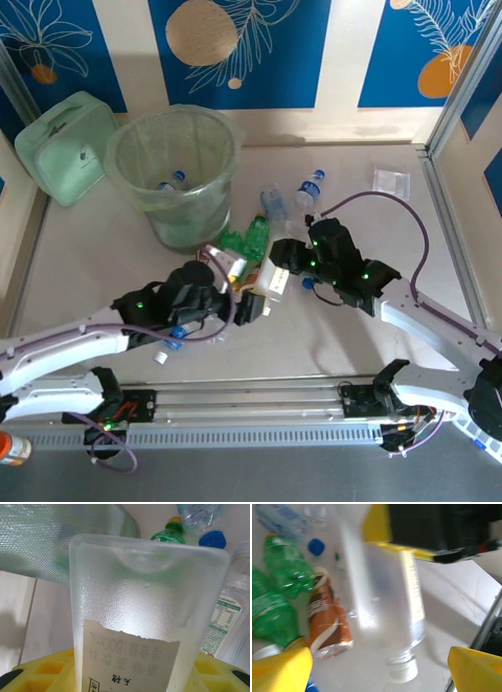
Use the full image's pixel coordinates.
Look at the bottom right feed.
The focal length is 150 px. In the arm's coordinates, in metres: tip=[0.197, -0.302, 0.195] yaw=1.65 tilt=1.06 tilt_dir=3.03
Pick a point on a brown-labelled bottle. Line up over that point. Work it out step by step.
Brown-labelled bottle: at (326, 621)
Spot straight below the gripper: (343, 680)
Error right in the picture ≈ -0.039 m
Error up in the picture ≈ 0.067 m
Picture right, in the arm's axes = (cos(yaw), sin(yaw)) = (cos(1.65), sin(1.65)) = (-0.079, 0.997)
Picture up, in the arm's axes = (-sin(yaw), cos(yaw)) = (-0.997, -0.079)
Move = error right × picture right + error up × picture up = -0.039 × (-0.079, 0.997) + 0.067 × (-0.997, -0.079) = (-0.064, -0.044) m
Goal = tip + move = (0.197, -0.302) + (-0.064, -0.044) = (0.133, -0.346) m
Distance to move = √((-0.064)² + (-0.044)²) = 0.078 m
Already lined up (within 0.02 m)? 0.078 ≥ 0.02, so no
